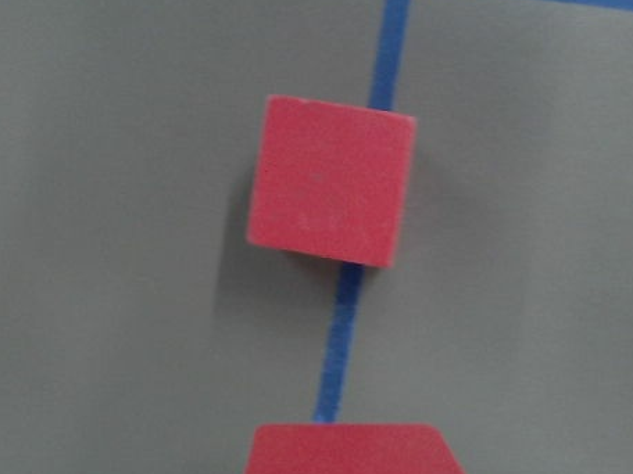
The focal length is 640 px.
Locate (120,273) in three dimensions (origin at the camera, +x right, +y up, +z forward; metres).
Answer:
(-0.084, -0.016, 0.272)

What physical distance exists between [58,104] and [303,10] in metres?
0.112

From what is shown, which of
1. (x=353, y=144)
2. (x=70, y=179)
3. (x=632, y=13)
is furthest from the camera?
(x=70, y=179)

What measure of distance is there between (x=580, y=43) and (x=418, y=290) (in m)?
0.115

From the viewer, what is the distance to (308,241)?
0.711ft

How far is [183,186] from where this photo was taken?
26.9 centimetres

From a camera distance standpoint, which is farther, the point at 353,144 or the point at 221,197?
the point at 221,197

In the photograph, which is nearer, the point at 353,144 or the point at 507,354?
the point at 353,144

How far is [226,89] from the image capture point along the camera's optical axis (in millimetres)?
266

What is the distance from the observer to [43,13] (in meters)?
0.274

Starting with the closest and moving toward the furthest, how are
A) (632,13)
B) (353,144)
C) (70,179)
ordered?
(353,144) → (632,13) → (70,179)

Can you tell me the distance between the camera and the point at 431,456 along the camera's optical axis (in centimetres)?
15.3

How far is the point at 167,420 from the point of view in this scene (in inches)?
10.67

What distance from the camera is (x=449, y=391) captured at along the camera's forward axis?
0.260 m

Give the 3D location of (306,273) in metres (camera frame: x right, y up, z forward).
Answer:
(-0.004, -0.015, 0.264)

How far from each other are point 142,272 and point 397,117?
0.129 m

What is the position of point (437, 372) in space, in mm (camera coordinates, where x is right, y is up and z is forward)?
(49, -55, 260)

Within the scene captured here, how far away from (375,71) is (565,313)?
0.403 ft

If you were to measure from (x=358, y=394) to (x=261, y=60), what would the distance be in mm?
144

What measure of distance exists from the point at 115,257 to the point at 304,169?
0.105m

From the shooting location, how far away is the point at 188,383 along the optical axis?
27.0cm

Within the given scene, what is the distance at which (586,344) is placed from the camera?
254 mm
